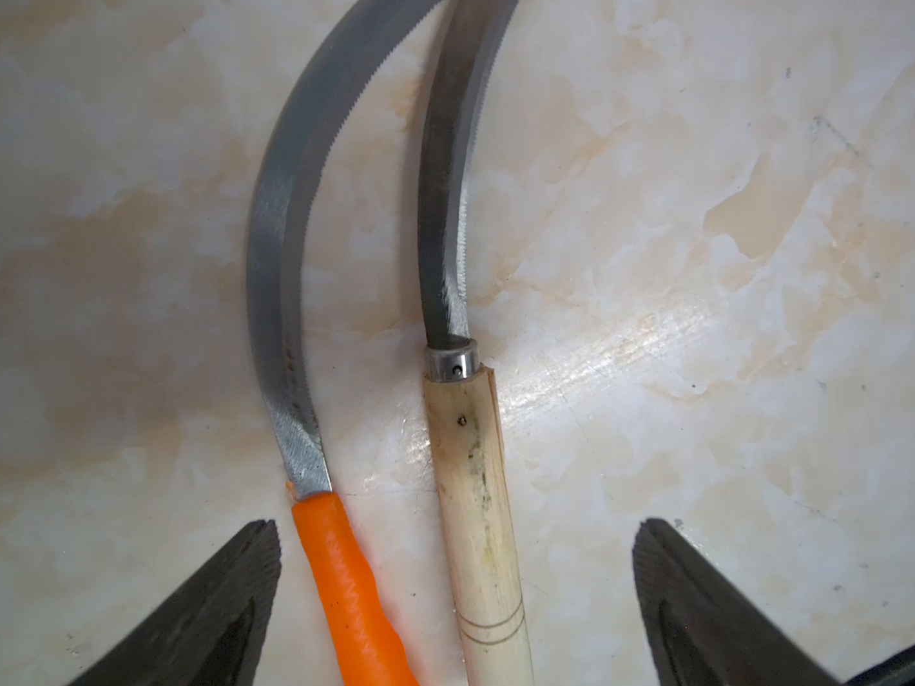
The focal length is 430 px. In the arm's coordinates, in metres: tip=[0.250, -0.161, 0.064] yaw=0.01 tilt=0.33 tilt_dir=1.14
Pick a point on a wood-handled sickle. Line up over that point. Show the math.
Wood-handled sickle: at (461, 401)
Going straight down, the gripper lands at: (434, 460)
Gap right in the image ≈ 0.008 m
Gap up in the image ≈ 0.018 m
Image right, in the arm's axes = (cos(yaw), sin(yaw)) = (cos(0.01), sin(0.01)) = (1.000, 0.010)
Image up, in the arm's axes = (-sin(yaw), cos(yaw)) = (-0.010, 1.000)
Move = gap right × image right + gap up × image up = 0.008 × (1.000, 0.010) + 0.018 × (-0.010, 1.000) = (0.008, 0.018) m
New position = tip + move = (0.250, -0.161) + (0.008, 0.018) = (0.258, -0.143) m
Length of the move = √(0.008² + 0.018²) = 0.01970 m
Lined up to begin with (within 0.02 m)? 0.01970 < 0.02, so yes
